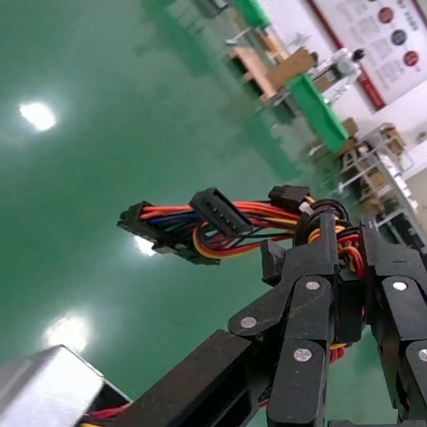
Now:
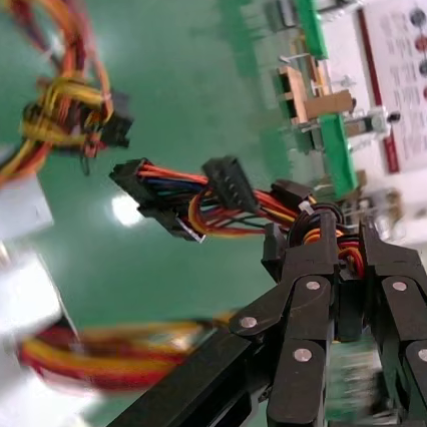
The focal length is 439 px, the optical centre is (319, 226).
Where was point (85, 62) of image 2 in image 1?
out of view
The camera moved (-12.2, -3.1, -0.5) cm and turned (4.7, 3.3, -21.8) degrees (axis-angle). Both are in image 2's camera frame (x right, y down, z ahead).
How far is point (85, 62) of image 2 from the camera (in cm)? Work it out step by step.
Same point in image 1: out of view, so can't triangulate
Depth by eye: about 33.0 cm
